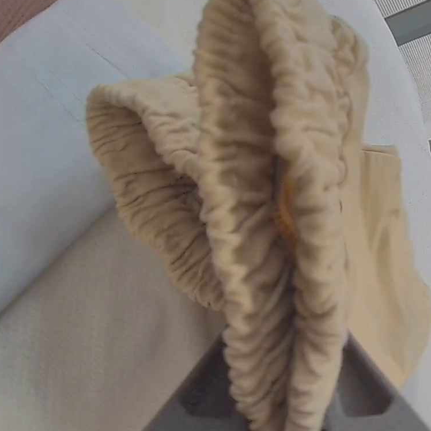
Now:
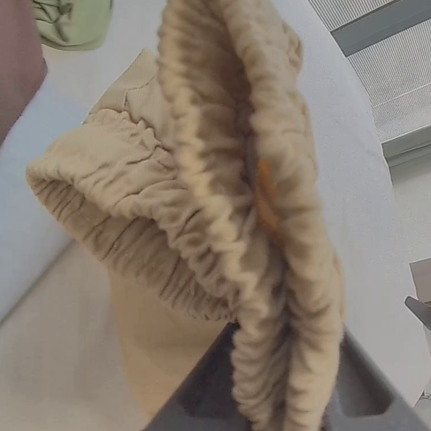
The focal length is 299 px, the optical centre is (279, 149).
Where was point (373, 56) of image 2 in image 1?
[413, 52]
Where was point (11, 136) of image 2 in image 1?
[26, 27]
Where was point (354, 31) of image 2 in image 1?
[397, 24]
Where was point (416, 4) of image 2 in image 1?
out of view
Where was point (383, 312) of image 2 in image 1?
out of view
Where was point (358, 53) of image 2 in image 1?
[400, 50]
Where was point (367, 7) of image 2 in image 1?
[412, 2]
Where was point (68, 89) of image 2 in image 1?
out of view
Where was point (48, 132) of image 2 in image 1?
[87, 36]
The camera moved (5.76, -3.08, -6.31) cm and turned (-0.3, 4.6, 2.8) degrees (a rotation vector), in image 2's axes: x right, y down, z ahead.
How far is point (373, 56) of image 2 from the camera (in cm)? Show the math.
Match in image 1: (413, 52)
Lens distortion: too large to triangulate
Estimated depth ≈ 154.7 cm
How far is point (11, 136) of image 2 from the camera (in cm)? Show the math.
Match in image 1: (26, 27)
Lens distortion: too large to triangulate
Estimated depth ≈ 13.5 cm
